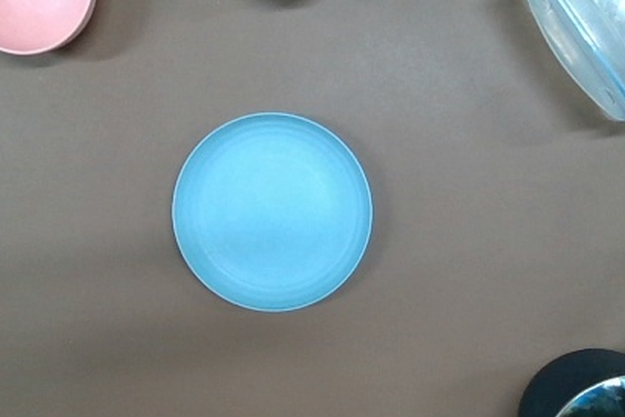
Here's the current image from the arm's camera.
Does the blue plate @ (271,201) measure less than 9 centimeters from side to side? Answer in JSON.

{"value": false}

